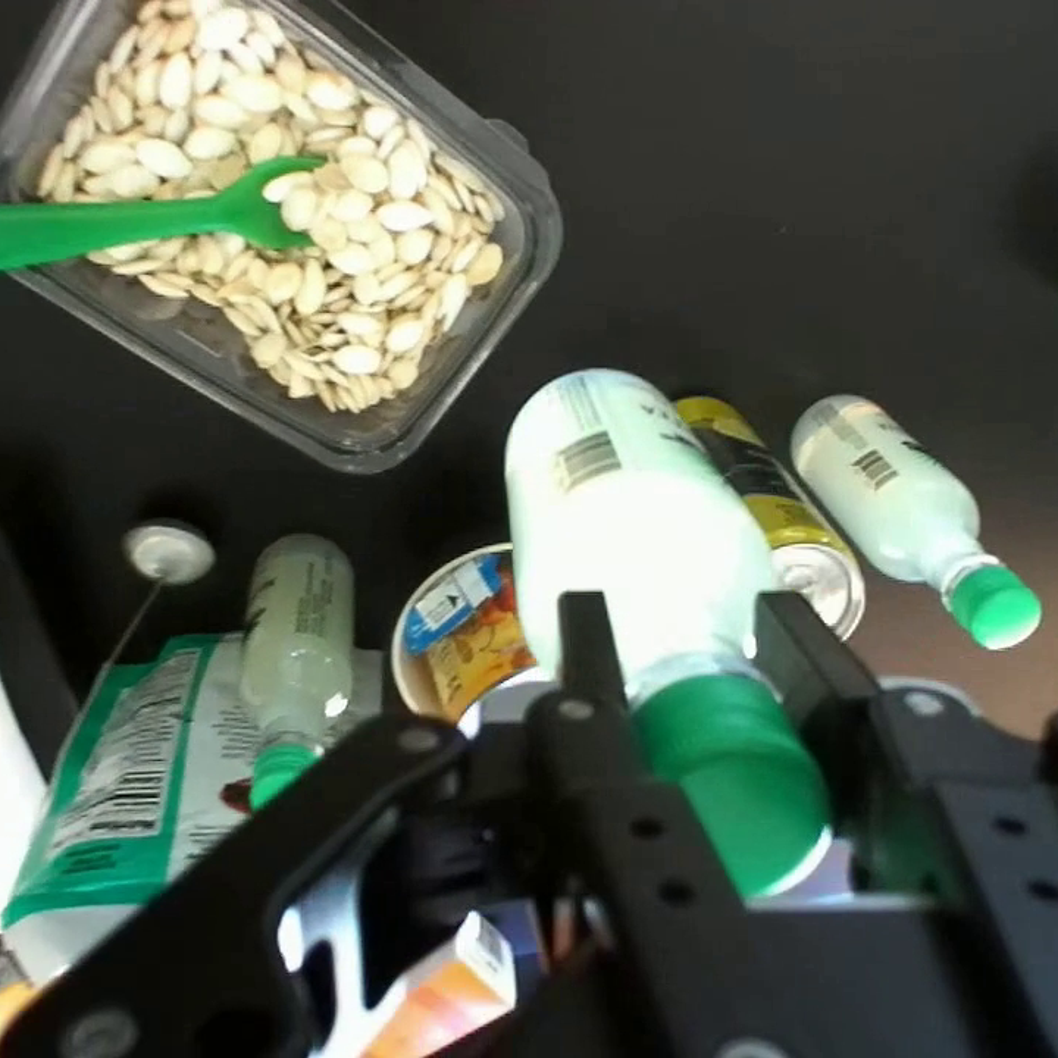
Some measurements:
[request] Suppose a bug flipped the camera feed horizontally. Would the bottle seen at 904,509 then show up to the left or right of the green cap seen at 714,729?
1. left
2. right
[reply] 1
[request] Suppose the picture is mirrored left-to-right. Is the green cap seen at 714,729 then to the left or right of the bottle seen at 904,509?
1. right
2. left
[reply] 1
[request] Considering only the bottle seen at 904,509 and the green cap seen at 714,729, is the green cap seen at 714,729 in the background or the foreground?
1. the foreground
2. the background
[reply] 1
